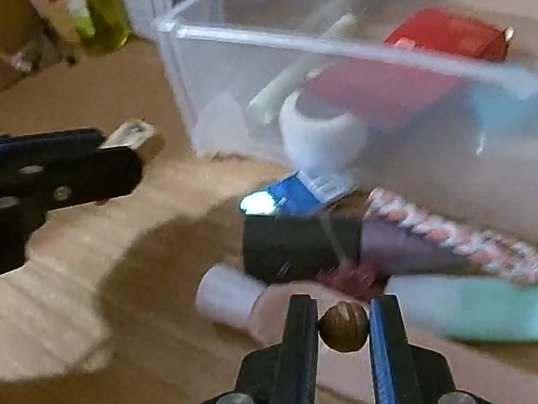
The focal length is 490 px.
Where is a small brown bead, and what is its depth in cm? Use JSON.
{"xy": [344, 327], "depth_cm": 11.9}
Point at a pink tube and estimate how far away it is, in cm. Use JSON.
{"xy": [267, 304], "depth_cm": 16.5}
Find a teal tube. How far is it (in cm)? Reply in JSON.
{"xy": [484, 312], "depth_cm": 15.9}
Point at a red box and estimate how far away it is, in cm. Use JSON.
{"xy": [445, 35], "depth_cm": 25.4}
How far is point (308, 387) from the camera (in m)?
0.081
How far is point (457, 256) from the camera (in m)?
0.170
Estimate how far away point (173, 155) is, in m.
0.261
